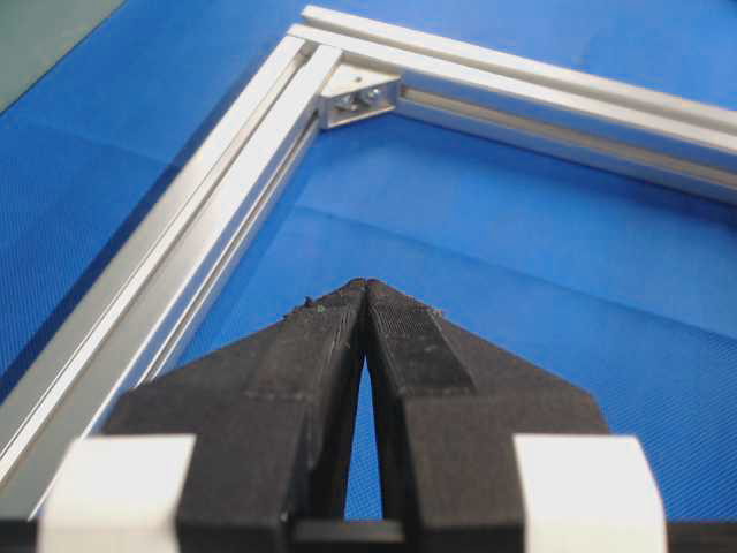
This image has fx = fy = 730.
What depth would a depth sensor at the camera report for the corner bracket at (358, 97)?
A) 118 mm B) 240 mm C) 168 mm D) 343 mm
D
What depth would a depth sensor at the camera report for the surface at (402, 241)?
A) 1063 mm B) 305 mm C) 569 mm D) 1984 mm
B
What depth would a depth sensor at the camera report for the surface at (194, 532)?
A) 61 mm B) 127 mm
A
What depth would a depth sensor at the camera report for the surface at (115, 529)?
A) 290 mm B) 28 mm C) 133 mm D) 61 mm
D
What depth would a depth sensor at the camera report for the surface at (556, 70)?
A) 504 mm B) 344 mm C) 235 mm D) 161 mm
B
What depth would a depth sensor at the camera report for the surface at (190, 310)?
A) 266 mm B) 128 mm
A
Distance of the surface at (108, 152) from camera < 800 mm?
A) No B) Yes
B
